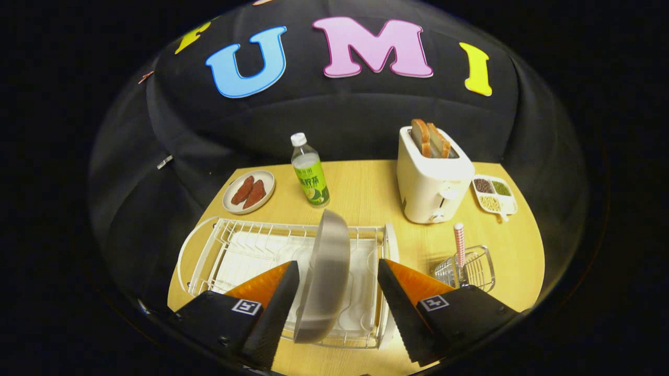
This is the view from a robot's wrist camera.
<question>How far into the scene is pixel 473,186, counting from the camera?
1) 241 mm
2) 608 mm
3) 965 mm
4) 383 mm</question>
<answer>4</answer>
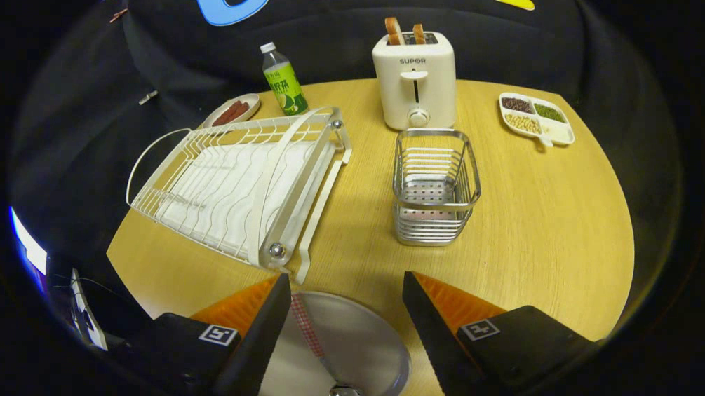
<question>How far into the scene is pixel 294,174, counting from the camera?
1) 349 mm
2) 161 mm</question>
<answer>1</answer>
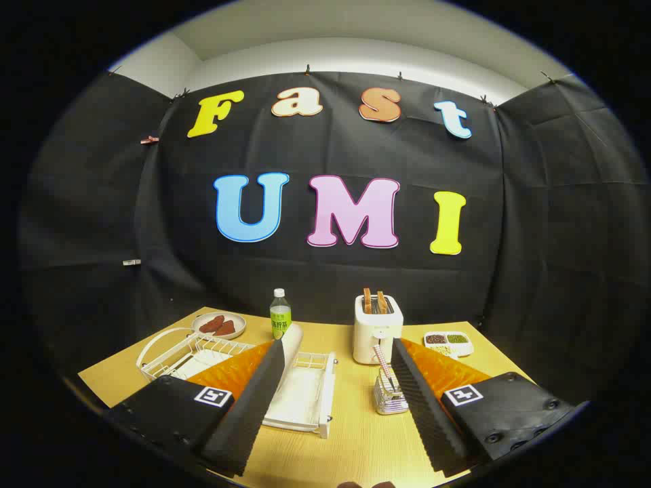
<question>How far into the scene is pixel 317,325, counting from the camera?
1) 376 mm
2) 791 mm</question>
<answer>2</answer>
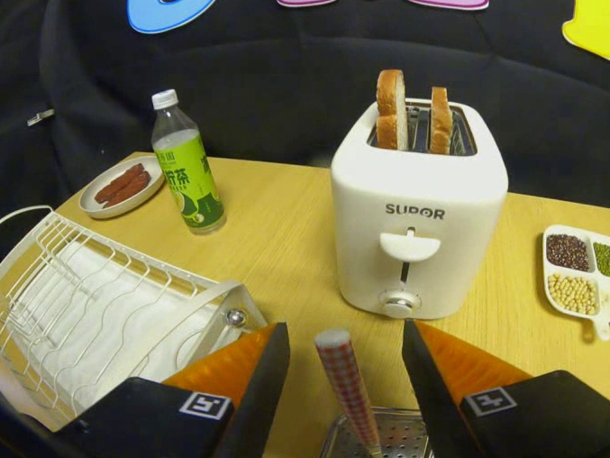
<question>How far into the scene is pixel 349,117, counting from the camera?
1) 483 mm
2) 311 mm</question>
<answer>1</answer>
